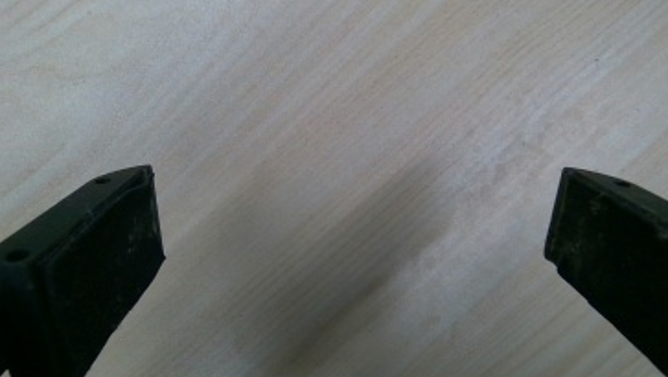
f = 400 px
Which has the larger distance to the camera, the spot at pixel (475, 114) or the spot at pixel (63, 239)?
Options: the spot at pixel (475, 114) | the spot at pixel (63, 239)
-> the spot at pixel (475, 114)
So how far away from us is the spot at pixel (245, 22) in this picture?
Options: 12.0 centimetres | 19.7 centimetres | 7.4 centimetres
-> 12.0 centimetres
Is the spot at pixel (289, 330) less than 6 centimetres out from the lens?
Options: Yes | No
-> No
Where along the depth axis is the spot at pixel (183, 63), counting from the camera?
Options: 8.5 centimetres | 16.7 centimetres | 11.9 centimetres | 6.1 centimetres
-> 11.9 centimetres
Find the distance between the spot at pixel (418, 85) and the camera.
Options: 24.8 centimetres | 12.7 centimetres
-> 12.7 centimetres
